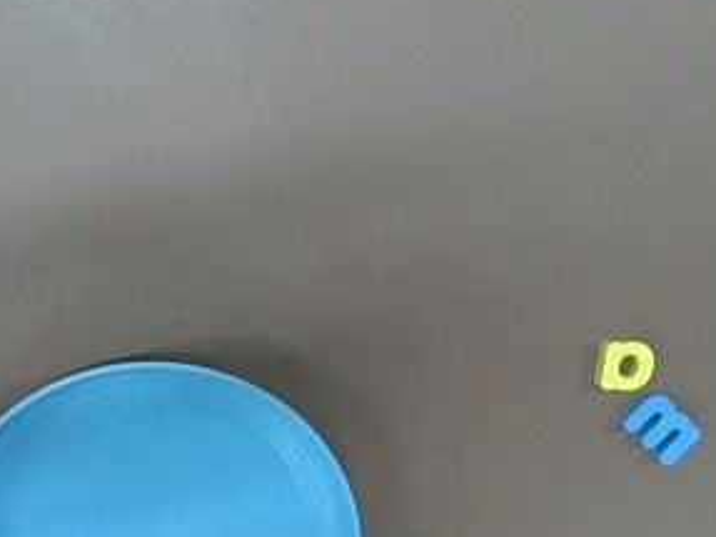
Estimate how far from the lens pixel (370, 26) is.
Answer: 17.0 in
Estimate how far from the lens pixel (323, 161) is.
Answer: 17.2 in
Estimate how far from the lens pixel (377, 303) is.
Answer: 17.9 in
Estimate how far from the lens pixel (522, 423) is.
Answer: 19.0 in
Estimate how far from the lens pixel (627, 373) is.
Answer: 19.3 in
